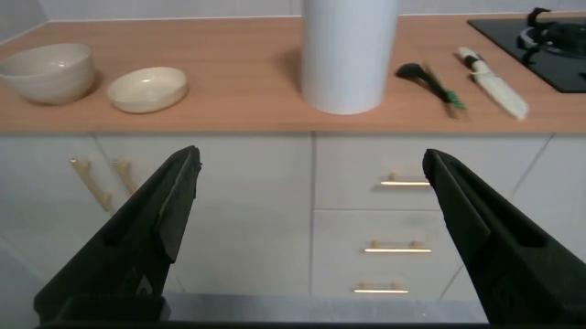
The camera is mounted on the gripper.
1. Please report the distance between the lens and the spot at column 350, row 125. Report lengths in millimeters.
450
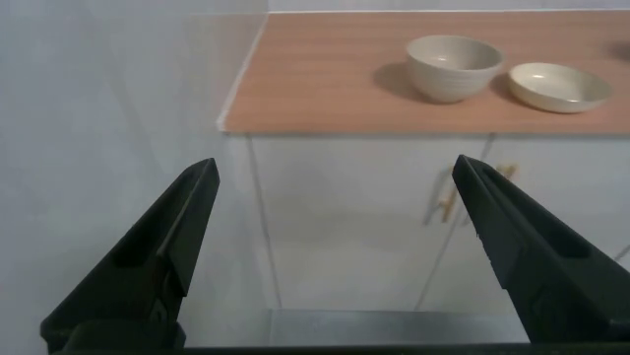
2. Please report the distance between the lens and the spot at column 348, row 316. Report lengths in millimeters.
1026
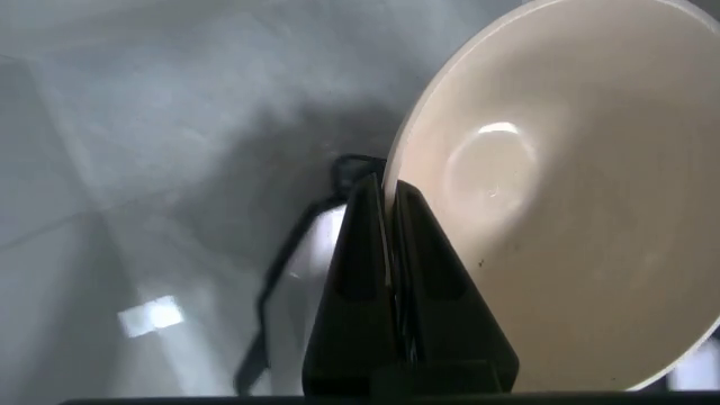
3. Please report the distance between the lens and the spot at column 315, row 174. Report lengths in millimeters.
668
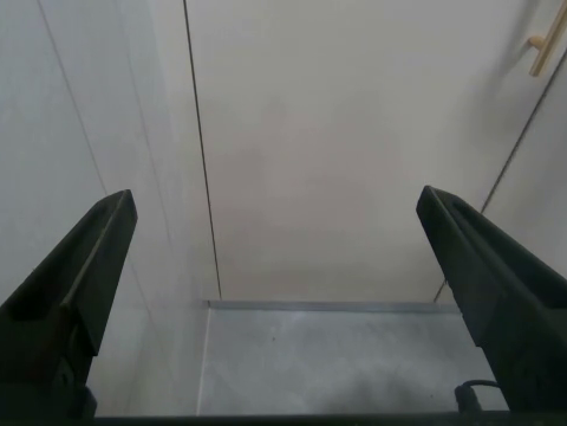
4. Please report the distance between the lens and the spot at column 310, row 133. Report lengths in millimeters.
463
